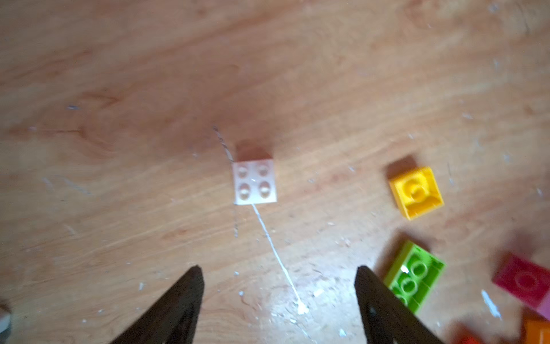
Printing this photo line by line beginning at the top, would the green brick near 417,269 start printing later than the small yellow lego brick near 415,189? yes
If a horizontal line sweeps down the photo from its top edge, which would it touch first, the green brick near 417,269 or the small yellow lego brick near 415,189? the small yellow lego brick
To hide the green brick near 417,269, which half of the photo should you cover, the right or left? right
